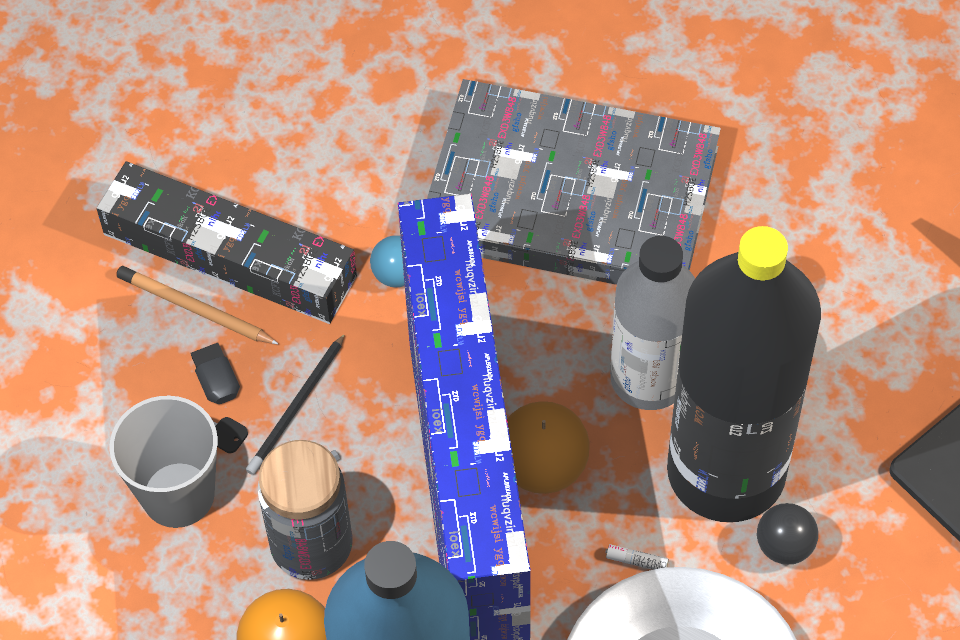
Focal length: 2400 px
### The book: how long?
21 cm

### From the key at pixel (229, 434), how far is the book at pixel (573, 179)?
33 cm

